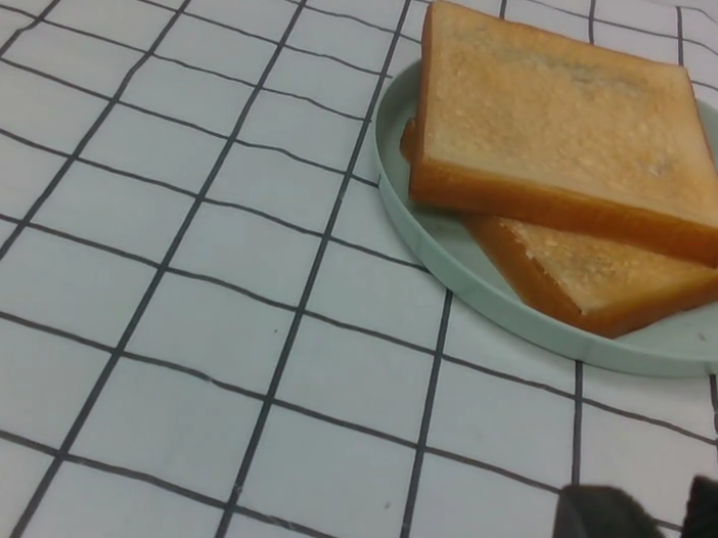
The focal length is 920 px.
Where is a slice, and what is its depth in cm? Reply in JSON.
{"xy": [564, 139], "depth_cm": 33.2}
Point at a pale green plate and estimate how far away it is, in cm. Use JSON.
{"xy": [714, 339], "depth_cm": 32.5}
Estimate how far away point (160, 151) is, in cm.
33.4
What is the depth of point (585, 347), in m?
0.297
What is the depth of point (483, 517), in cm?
25.5
